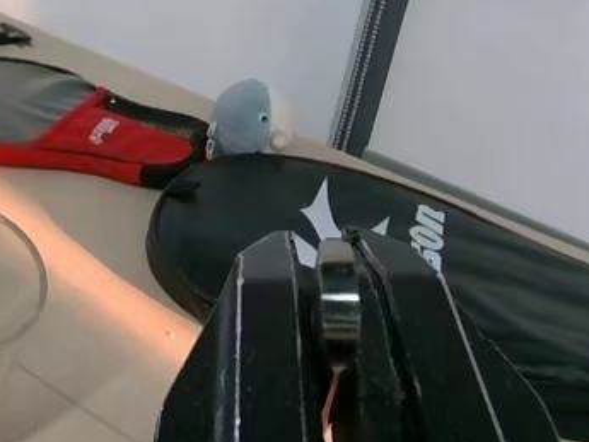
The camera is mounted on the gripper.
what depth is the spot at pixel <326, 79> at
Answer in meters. Around 0.873 meters
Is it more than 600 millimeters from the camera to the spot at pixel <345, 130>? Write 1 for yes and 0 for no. 1
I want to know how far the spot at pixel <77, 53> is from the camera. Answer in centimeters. Around 73.7 centimeters
